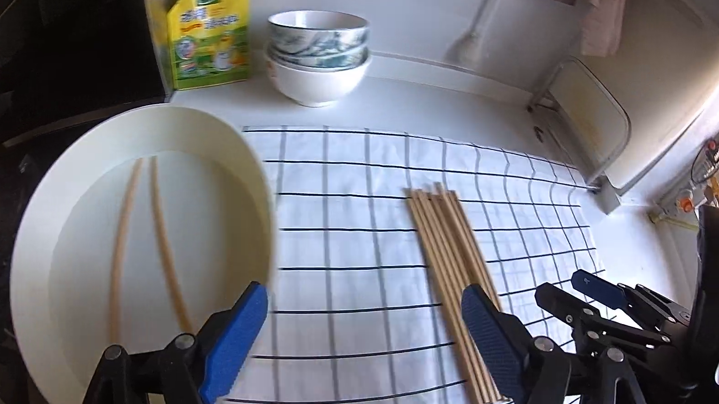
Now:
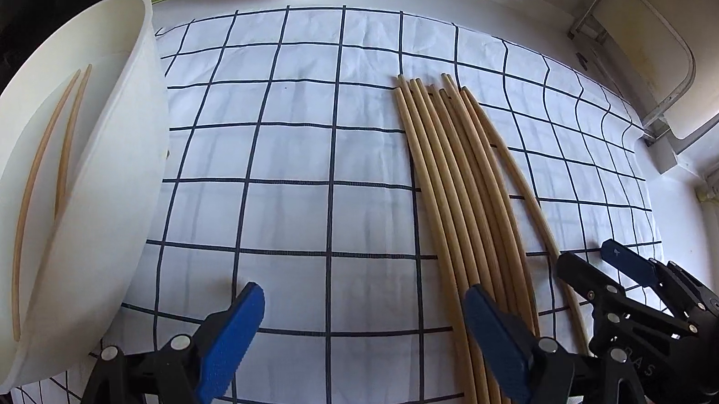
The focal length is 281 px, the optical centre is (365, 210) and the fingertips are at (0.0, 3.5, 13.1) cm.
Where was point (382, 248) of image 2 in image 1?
[412, 303]
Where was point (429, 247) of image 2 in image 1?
[437, 299]
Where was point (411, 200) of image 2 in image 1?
[425, 273]
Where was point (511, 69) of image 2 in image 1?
[481, 168]
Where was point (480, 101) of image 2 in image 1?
[460, 198]
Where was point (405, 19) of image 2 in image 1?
[409, 140]
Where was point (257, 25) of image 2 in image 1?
[304, 144]
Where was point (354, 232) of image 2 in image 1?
[396, 296]
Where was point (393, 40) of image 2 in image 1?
[401, 158]
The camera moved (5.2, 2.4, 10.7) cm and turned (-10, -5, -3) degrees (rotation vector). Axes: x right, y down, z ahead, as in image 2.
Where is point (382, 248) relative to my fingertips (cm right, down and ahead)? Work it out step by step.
Same point in image 1: (412, 303)
Lens distortion: small
Without the rotation = (412, 303) rotated by (10, 5, 3) degrees = (432, 255)
Parallax in x = 432 - 382 = 50 px
Pixels from centre = 432 - 365 = 67 px
Depth = (focal length × move right - pixels from centre × move ahead) / parallax = (281 × 5.2 - 67 × 10.7) / 50 = (1461.2 - 716.9) / 50 = 744.3 / 50 = 14.9 cm
Right of the camera = (x - centre x) × depth / focal length = (382 - 365) × 14.9 / 281 = 0.9 cm
Down from the camera = (y - centre y) × depth / focal length = (248 - 210) × 14.9 / 281 = 2.0 cm
From the fingertips = (right, down, depth) - fingertips = (0.9, 2.0, 14.9) - (0.0, 3.5, 13.1) = (0.9, -1.5, 1.8) cm
Would closing now pinch that exact spot? no
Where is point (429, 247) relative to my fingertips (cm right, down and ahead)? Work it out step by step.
Same point in image 1: (437, 299)
Lens distortion: too large to triangulate
Depth by eye ≈ 14.8 cm
Right of the camera = (x - centre x) × depth / focal length = (429 - 365) × 14.8 / 281 = 3.4 cm
Down from the camera = (y - centre y) × depth / focal length = (247 - 210) × 14.8 / 281 = 1.9 cm
From the fingertips = (right, down, depth) - fingertips = (3.4, 1.9, 14.8) - (0.0, 3.5, 13.1) = (3.4, -1.6, 1.7) cm
Would closing now pinch that exact spot? no
